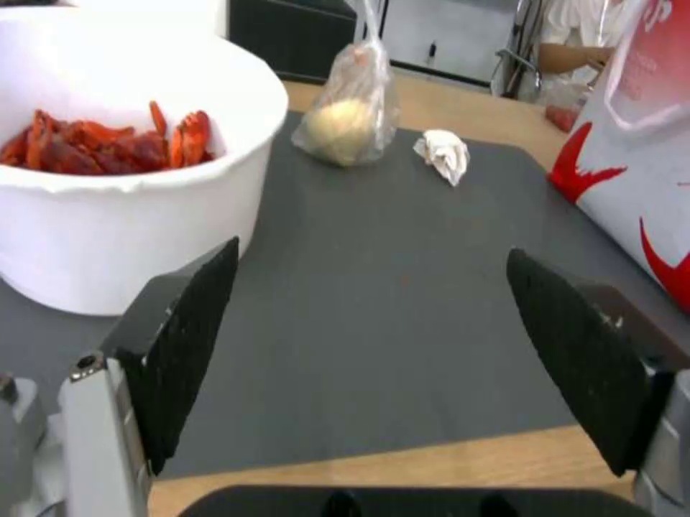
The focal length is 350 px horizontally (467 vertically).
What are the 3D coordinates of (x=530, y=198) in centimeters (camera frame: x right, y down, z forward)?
(26.4, -6.5, 49.2)

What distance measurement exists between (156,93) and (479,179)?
406mm

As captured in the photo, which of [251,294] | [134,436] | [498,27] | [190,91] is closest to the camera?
[134,436]

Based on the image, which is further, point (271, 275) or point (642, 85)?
point (642, 85)

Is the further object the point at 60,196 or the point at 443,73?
the point at 443,73

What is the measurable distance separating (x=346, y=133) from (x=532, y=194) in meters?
0.298

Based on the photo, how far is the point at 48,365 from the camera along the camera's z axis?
0.194 metres

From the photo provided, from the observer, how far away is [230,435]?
0.645ft

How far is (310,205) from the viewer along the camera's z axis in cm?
36.6

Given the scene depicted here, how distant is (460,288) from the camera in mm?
329

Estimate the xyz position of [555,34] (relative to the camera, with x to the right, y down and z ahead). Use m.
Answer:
(1.103, -0.878, 1.792)

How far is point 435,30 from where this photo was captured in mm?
2902

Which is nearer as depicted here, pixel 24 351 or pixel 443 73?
pixel 24 351

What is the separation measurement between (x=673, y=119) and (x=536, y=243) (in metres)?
0.151

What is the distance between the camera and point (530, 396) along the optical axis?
0.262 meters

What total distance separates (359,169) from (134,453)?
0.386m

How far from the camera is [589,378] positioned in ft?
0.291

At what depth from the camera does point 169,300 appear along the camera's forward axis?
90mm

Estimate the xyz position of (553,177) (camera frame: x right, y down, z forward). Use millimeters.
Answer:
(330, -97, 544)

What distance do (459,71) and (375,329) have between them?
3288 millimetres

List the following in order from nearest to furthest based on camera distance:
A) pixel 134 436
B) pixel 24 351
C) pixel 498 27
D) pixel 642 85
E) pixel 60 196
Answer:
1. pixel 134 436
2. pixel 60 196
3. pixel 24 351
4. pixel 642 85
5. pixel 498 27

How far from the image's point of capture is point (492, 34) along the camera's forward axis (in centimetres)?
302.0
